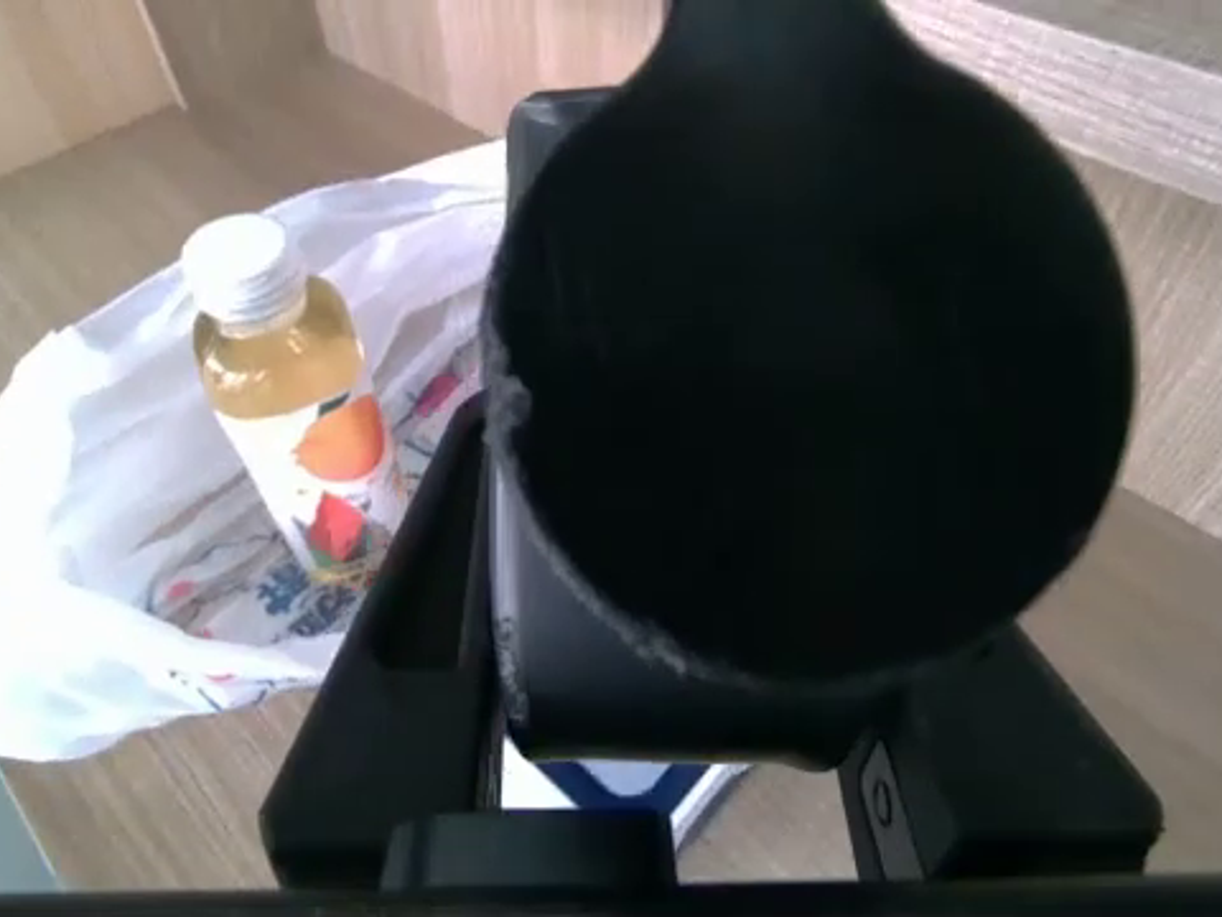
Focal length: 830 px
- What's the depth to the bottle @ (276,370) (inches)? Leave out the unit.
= 12.1
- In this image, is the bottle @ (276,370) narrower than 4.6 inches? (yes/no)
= yes
